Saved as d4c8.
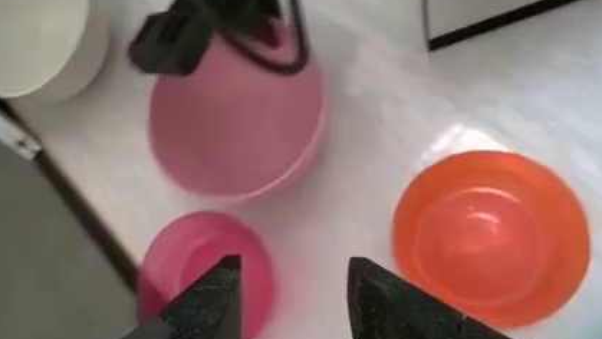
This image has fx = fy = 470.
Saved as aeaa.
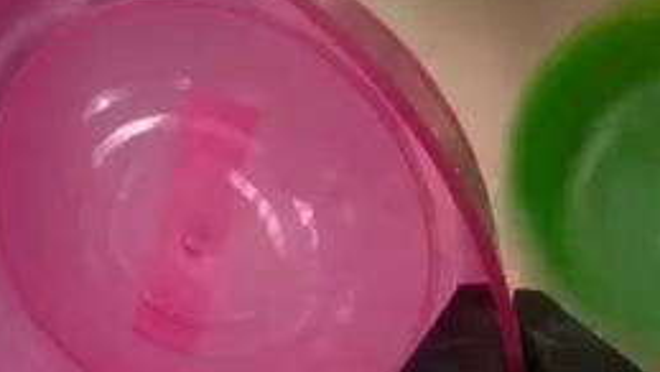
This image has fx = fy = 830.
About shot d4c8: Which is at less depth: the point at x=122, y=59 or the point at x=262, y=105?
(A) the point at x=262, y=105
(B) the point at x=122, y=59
(A) the point at x=262, y=105
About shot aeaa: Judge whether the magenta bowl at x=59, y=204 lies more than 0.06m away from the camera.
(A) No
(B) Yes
(B) Yes
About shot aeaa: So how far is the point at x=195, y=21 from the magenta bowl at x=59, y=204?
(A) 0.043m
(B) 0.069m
(A) 0.043m
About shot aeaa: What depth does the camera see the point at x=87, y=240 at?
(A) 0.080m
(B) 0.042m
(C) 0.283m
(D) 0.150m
(D) 0.150m
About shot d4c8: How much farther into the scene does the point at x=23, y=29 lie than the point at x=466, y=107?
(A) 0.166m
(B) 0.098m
(B) 0.098m
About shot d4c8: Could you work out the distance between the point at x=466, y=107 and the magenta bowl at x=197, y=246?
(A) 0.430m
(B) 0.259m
(B) 0.259m
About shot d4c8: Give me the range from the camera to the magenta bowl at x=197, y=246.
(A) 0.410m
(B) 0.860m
(A) 0.410m
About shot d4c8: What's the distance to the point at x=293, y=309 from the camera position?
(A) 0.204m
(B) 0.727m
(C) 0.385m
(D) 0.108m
(C) 0.385m
